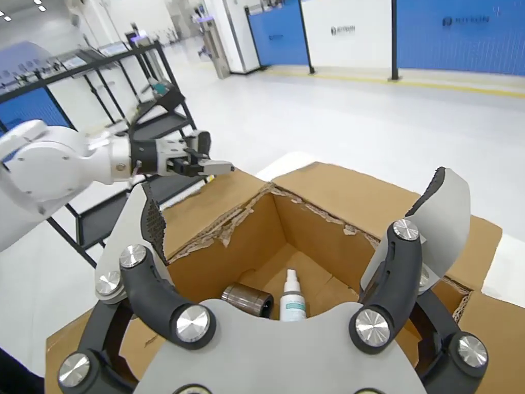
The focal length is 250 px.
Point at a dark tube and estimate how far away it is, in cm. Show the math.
Position in the image: (247, 299)
Edge pixels: (222, 292), (273, 308)
Size in pixels = sqrt((273 - 222)^2 + (308 - 292)^2) = 53 px
Actual size ≈ 8.2 cm
Depth = focal length * actual size / size in pixels = 250 * 8.2 / 53 = 38.7 cm
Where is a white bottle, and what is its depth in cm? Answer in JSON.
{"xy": [292, 300], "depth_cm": 36.0}
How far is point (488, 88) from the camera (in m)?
2.233
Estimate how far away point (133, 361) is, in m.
0.229
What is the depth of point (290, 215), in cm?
41.0
